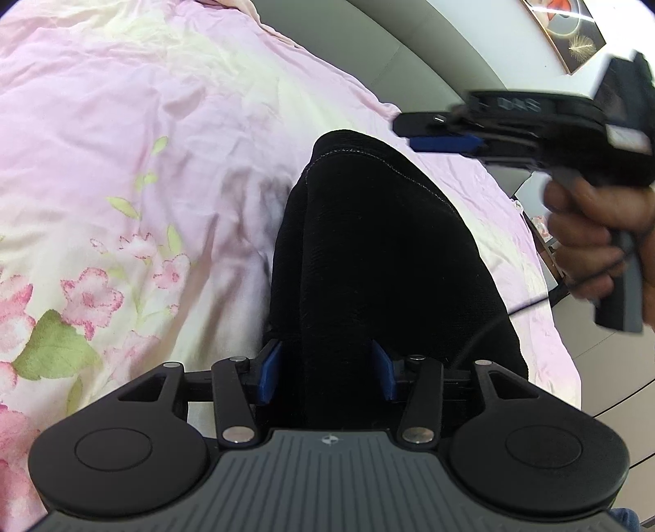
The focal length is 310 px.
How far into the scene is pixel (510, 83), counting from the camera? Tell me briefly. 41.6 inches from the camera.
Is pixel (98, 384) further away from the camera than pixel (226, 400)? yes
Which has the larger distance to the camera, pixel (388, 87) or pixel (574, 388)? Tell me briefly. Pixel (388, 87) is deeper.
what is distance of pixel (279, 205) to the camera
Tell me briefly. Roughly 10.5 inches.
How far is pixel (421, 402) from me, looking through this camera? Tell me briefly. Roughly 2.8 inches from the viewpoint.
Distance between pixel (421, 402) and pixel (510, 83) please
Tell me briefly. I get 62.9 inches.
